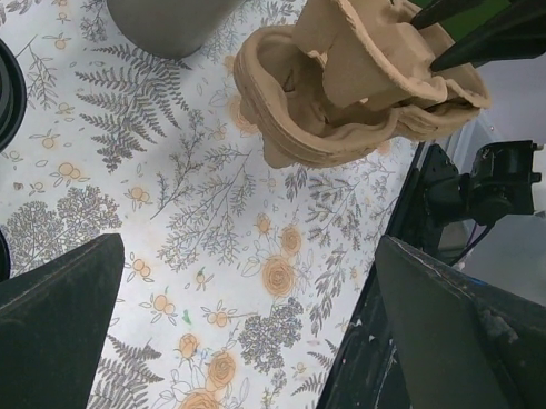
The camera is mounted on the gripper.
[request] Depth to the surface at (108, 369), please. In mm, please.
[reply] Approximately 326 millimeters.
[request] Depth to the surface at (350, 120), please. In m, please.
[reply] Approximately 0.299 meters.
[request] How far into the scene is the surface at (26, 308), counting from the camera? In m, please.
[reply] Approximately 0.086 meters.
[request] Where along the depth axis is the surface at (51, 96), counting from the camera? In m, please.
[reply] Approximately 0.339 meters.
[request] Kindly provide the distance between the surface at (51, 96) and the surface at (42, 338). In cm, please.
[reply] Approximately 30.0 centimeters.
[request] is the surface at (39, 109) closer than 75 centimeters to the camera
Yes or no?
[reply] Yes.
